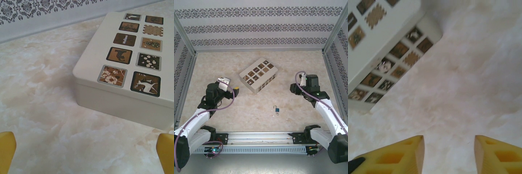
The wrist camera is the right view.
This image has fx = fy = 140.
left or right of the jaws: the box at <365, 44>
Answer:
My answer: left.
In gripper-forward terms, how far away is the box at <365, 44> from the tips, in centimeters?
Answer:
Something like 17.6 cm.
